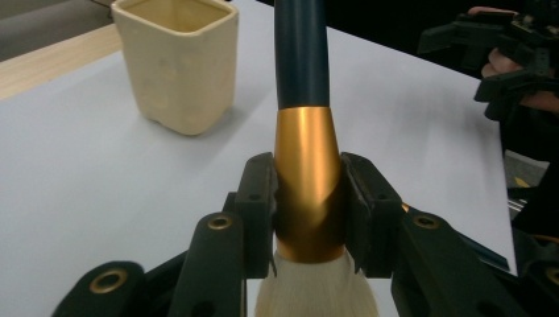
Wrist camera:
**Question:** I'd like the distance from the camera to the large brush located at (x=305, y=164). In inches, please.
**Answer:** 2.9 inches.

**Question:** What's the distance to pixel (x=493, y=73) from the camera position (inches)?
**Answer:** 12.4 inches.

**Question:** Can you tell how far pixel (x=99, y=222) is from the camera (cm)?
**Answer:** 21.6 centimetres.

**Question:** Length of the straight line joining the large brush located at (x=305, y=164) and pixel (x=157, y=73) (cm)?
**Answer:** 20.9 centimetres.

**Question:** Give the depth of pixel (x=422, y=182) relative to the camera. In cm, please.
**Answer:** 30.1 centimetres.

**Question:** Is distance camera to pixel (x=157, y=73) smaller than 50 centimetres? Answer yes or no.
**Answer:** Yes.

